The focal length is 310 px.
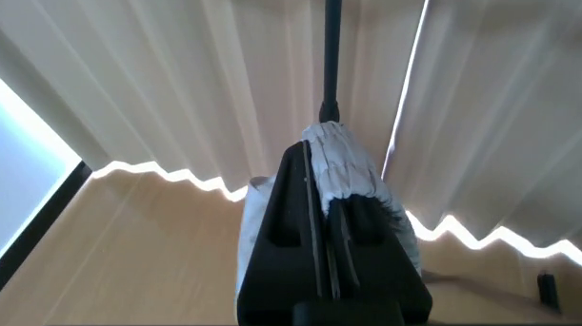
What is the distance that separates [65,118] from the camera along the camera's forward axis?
127.7cm

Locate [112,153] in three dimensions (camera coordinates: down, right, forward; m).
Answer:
(-0.045, -0.834, 1.457)

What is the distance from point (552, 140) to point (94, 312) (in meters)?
1.535

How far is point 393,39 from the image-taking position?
649 millimetres

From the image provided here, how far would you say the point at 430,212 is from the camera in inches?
43.21

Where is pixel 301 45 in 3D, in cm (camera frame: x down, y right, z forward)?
(-27.1, 2.4, 71.5)

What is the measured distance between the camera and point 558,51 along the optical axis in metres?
0.585

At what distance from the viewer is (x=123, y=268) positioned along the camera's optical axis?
122.5cm

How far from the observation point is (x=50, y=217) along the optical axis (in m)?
1.388

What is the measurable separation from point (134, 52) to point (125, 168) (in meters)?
0.792

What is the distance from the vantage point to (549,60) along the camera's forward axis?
0.600 metres

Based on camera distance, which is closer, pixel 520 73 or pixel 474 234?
pixel 520 73

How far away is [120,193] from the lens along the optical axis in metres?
1.439

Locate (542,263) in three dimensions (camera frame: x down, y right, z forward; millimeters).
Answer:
(355, 882, 1078)

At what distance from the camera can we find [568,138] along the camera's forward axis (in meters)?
0.712

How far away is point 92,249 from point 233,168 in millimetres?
685

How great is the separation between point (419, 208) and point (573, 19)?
2.294 feet

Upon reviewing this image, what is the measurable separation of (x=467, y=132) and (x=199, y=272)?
101.9cm

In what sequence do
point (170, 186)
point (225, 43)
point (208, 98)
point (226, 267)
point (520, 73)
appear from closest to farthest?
point (520, 73) < point (225, 43) < point (208, 98) < point (226, 267) < point (170, 186)

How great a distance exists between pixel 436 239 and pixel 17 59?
5.251ft

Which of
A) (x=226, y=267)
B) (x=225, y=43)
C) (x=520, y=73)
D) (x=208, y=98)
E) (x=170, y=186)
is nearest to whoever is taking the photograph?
(x=520, y=73)

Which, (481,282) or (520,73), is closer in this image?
(520,73)
